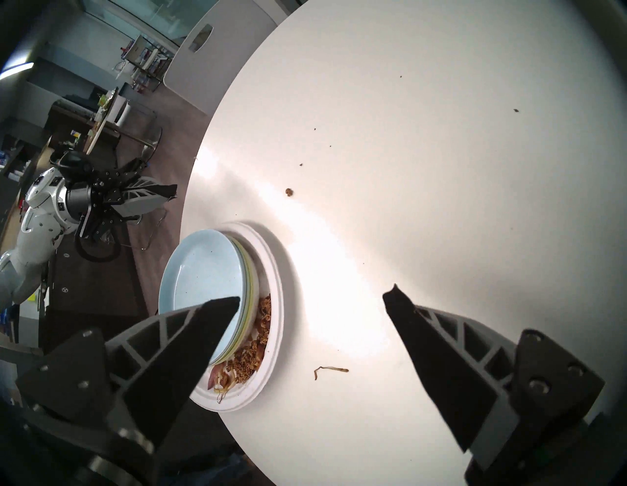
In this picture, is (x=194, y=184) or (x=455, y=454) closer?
(x=455, y=454)

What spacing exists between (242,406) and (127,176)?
0.323m

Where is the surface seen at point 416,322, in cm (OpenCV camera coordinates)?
(4.0, 3.2, 8.5)

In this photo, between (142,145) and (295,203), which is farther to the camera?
(142,145)

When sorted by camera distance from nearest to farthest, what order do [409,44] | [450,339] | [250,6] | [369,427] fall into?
[450,339] → [369,427] → [409,44] → [250,6]

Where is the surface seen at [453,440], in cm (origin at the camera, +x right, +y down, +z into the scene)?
(11.8, 16.6, 15.7)

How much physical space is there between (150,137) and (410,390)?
4344 mm

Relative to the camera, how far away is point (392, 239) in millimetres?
230

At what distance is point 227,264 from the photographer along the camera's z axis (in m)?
0.321

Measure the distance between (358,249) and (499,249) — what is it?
0.126m

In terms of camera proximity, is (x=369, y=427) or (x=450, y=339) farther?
(x=369, y=427)

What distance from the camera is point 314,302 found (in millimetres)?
261

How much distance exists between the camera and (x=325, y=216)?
281 mm

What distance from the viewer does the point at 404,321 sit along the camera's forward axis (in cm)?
9.3

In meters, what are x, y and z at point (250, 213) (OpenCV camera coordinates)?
(-0.089, -0.036, 0.356)

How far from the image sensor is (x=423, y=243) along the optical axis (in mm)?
213

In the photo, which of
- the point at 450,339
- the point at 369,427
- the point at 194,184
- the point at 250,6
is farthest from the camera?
the point at 250,6

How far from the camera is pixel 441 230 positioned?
20.7 centimetres

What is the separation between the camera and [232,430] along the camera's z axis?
28.1 cm

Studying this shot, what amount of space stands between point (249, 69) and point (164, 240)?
2.091 meters

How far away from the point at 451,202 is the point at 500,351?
176 millimetres

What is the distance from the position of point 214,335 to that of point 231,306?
0.67 inches

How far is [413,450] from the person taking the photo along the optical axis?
0.560 ft
